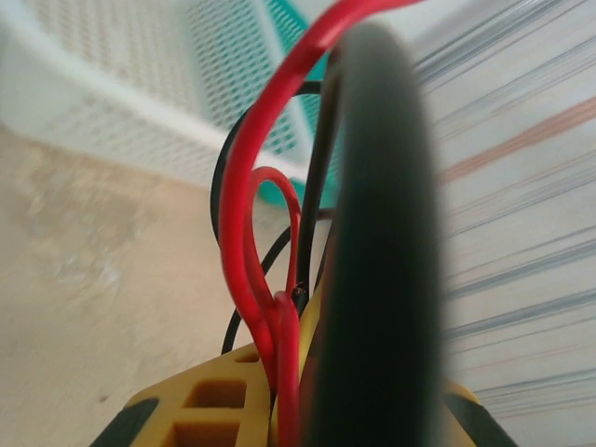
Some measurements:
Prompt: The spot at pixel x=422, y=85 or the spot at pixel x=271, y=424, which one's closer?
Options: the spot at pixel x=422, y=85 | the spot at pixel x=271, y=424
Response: the spot at pixel x=271, y=424

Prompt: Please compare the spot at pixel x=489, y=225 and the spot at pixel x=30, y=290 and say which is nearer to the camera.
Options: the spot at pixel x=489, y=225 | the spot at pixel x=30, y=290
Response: the spot at pixel x=30, y=290

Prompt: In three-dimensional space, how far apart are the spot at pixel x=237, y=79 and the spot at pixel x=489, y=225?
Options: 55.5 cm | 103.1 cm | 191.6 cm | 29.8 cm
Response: 55.5 cm

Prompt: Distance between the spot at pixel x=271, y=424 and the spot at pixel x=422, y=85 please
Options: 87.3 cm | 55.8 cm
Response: 87.3 cm

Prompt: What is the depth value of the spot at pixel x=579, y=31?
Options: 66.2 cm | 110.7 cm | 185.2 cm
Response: 66.2 cm

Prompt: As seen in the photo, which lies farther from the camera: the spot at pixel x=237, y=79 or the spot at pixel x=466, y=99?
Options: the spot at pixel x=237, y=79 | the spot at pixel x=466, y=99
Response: the spot at pixel x=466, y=99

